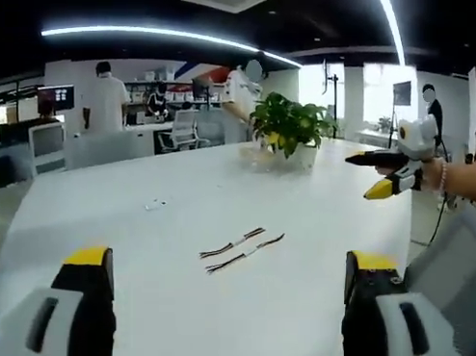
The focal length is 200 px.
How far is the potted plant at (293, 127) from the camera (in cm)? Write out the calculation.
Actual size ≈ 32.4 cm
Edge pixels: (256, 107), (321, 142)
Size in the image = sqrt((321 - 256)^2 + (142 - 107)^2) = 74 px
Distance = focal length * actual size / size in the image = 200 * 32.4 / 74 = 87.6 cm
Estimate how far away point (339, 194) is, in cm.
60.3
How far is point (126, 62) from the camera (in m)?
4.559
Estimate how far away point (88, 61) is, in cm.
378.0
